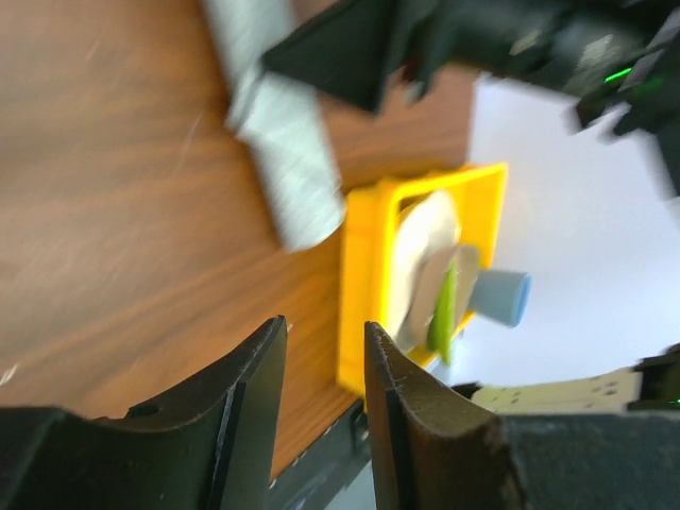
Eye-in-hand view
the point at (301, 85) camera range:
24 cm
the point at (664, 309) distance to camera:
62 cm
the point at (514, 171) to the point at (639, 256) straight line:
23 cm
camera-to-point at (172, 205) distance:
26 cm
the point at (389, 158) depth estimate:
47 cm
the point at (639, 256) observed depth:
62 cm
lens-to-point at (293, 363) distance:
40 cm
